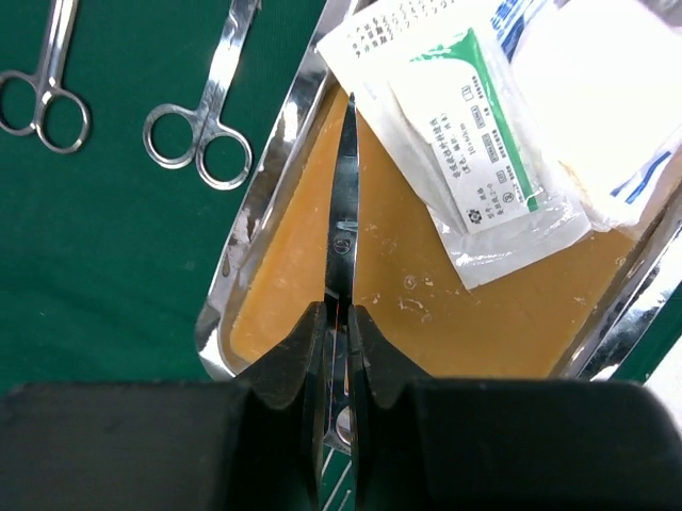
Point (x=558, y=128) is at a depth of 16.4 cm.
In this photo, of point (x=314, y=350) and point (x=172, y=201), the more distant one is point (x=172, y=201).
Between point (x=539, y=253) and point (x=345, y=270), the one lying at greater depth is point (x=539, y=253).
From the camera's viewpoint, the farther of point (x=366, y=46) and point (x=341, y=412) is point (x=366, y=46).
